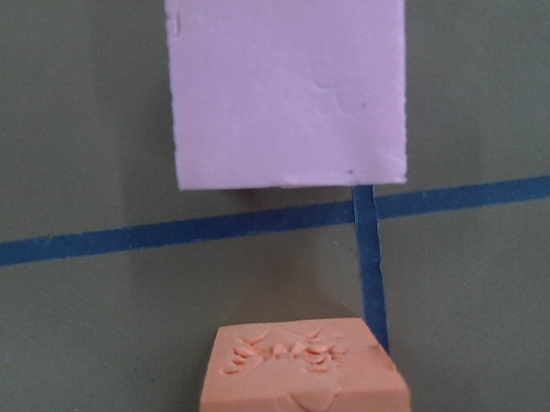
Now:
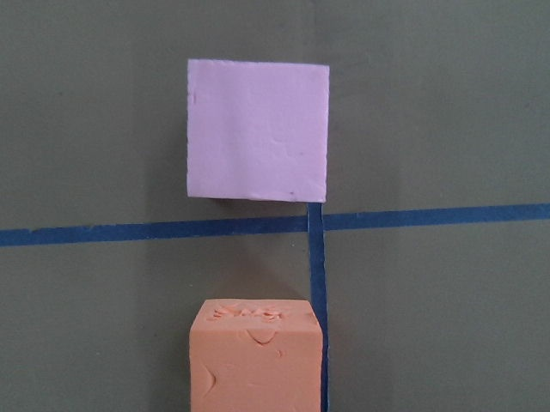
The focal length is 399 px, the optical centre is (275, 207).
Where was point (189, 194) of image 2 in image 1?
[182, 185]
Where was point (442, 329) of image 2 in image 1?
[542, 340]
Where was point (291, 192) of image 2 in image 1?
[350, 171]
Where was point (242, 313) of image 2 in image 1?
[275, 354]
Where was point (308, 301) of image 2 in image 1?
[361, 319]
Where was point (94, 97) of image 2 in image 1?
[33, 49]
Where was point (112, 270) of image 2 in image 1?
[85, 297]
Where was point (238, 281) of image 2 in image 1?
[262, 298]
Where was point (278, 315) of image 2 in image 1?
[329, 353]
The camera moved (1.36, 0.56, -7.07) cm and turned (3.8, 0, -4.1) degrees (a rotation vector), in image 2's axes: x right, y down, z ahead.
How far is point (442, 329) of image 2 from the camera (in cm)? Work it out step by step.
Match in image 1: (542, 340)
Lens distortion: small
With the camera's turn undone = (542, 340) rotated by (-3.8, 0, 4.1) degrees = (538, 390)
Disparity in x = 538 − 442 = 96 px
Pixels from centre = 538 − 275 = 263 px
Depth = (focal length × move right − pixels from centre × move ahead) ÷ disparity = (399 × 1.36 − 263 × (-7.07)) ÷ 96 = (542.64 − (-1859.41)) ÷ 96 = 2402.05 ÷ 96 = 25.0 cm
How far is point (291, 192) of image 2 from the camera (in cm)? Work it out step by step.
Match in image 1: (350, 171)
Lens distortion: small
With the camera's turn undone = (350, 171) rotated by (-3.8, 0, 4.1) degrees = (351, 203)
Disparity in x = 351 − 291 = 60 px
Pixels from centre = 351 − 275 = 76 px
Depth = (focal length × move right − pixels from centre × move ahead) ÷ disparity = (399 × 1.36 − 76 × (-7.07)) ÷ 60 = (542.64 − (-537.32)) ÷ 60 = 1079.96 ÷ 60 = 18.0 cm
